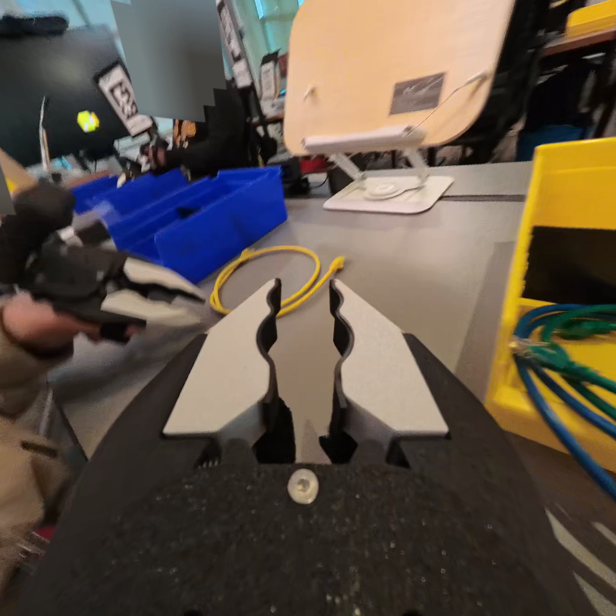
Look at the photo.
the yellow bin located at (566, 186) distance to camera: 27.6 cm
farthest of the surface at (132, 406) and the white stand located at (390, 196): the white stand located at (390, 196)
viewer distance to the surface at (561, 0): 152.0 cm
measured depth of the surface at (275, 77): 294.1 cm
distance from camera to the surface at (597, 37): 124.3 cm
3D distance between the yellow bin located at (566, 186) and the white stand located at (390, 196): 27.5 cm
